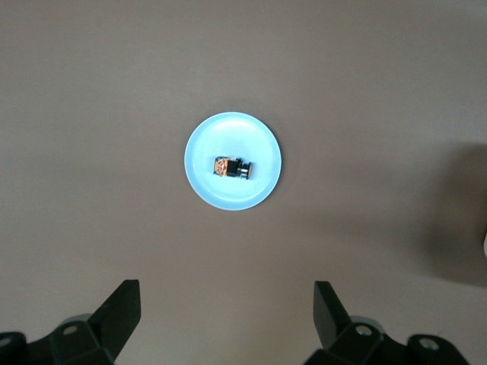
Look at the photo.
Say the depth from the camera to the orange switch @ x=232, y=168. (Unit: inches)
Around 21.4 inches.
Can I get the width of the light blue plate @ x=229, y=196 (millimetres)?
I'd estimate 187 millimetres.
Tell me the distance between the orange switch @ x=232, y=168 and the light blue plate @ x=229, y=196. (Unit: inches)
They're about 2.6 inches apart.
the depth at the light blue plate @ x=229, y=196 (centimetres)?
58.0 centimetres, roughly.
